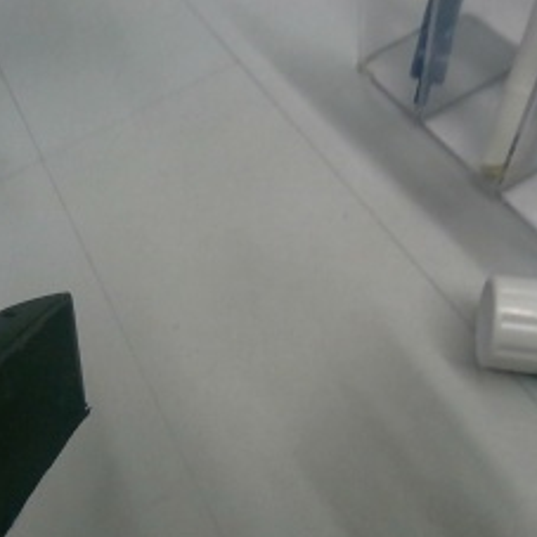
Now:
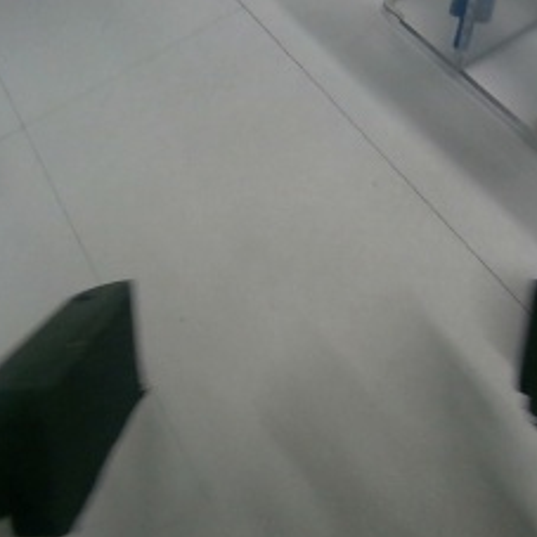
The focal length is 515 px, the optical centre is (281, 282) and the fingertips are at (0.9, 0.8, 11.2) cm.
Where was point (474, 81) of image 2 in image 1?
[431, 132]
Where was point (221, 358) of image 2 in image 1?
[209, 359]
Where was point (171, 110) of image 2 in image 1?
[173, 148]
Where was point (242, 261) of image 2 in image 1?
[230, 278]
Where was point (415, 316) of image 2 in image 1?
[375, 326]
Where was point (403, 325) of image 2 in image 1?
[365, 334]
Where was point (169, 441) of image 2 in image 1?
[161, 429]
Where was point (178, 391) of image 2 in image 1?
[171, 386]
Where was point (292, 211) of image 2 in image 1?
[274, 237]
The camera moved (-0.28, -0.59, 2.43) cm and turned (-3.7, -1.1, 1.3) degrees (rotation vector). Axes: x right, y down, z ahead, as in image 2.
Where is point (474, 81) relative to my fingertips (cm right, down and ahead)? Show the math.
In image 1: (431, 132)
Lens distortion: small
Without the rotation = (431, 132) rotated by (3.7, 1.1, -1.3) degrees = (441, 91)
Parallax in x = 441 - 474 = -33 px
Pixels from centre = 441 - 281 = 160 px
Depth = (focal length * move right - pixels from centre * move ahead) / parallax = (515 * (-0.28) - 160 * 2.43) / (-33) = (-144.2 - 388.8) / (-33) = -533 / (-33) = 16.2 cm
Right of the camera = (x - centre x) * depth / focal length = (474 - 281) * 16.2 / 515 = 6.1 cm
Down from the camera = (y - centre y) * depth / focal length = (81 - 282) * 16.2 / 515 = -6.3 cm
From the fingertips = (right, down, depth) - fingertips = (6.1, -6.3, 16.2) - (0.9, 0.8, 11.2) = (5.2, -7.1, 5.0) cm
Is that point where the fingertips would close? no
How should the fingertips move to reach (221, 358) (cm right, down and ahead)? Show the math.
In image 1: (209, 359)
Lens distortion: small
Without the rotation = (209, 359) rotated by (3.7, 1.1, -1.3) degrees = (221, 327)
Parallax in y = 327 - 358 = -31 px
Pixels from centre = 327 - 282 = 45 px
Depth = (focal length * move down - pixels from centre * move ahead) / parallax = (515 * (-0.59) - 45 * 2.43) / (-31) = (-303.85 - 109.35) / (-31) = -413.2 / (-31) = 13.3 cm
Right of the camera = (x - centre x) * depth / focal length = (221 - 281) * 13.3 / 515 = -1.5 cm
Down from the camera = (y - centre y) * depth / focal length = (358 - 282) * 13.3 / 515 = 2.0 cm
From the fingertips = (right, down, depth) - fingertips = (-1.5, 2.0, 13.3) - (0.9, 0.8, 11.2) = (-2.4, 1.2, 2.1) cm
Is that point where the fingertips would close? no
